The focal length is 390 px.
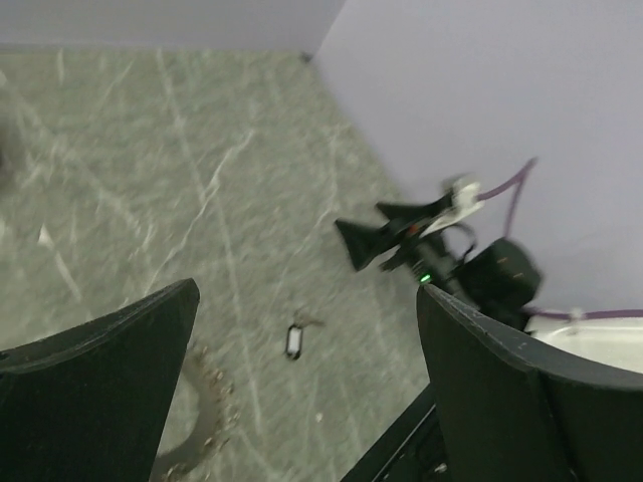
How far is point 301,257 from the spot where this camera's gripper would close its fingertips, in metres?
0.456

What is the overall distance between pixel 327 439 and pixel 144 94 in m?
0.564

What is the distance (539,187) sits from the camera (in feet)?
2.220

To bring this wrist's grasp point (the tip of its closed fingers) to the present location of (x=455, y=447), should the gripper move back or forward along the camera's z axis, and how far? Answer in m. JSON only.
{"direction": "back", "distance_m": 0.044}

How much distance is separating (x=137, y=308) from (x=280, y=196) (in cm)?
54.4

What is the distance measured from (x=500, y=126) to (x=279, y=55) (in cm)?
47.4

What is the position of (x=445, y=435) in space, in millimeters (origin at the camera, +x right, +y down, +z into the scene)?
(37, 56, 114)

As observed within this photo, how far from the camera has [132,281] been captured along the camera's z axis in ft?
1.516

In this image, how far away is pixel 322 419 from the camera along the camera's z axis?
1.625 ft

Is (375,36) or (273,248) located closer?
(273,248)

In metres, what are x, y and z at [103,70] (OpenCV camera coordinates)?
(-0.327, -0.261, 0.589)

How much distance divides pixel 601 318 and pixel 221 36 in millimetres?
735

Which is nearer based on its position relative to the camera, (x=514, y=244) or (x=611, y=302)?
(x=514, y=244)

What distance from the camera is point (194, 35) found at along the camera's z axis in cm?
68.9

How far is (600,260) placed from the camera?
2.135 ft

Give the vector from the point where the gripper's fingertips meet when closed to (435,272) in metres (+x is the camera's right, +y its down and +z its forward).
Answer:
(0.145, 0.018, 0.326)

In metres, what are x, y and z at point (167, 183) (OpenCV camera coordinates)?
(-0.215, -0.085, 0.550)

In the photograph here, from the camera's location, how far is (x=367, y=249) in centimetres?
50.1

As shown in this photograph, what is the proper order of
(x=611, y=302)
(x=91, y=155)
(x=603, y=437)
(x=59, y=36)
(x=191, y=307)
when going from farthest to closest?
(x=611, y=302)
(x=59, y=36)
(x=91, y=155)
(x=191, y=307)
(x=603, y=437)

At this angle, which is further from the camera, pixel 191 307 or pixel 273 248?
pixel 273 248

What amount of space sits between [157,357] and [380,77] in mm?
812

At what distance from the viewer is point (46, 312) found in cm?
40.4

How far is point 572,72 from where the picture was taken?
1.946 ft

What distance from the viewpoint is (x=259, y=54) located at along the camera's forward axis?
804 millimetres

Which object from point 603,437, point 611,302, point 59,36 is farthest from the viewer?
point 611,302

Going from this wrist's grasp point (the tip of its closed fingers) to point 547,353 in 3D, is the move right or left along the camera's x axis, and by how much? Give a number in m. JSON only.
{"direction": "right", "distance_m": 0.054}

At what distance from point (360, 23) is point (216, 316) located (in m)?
0.662
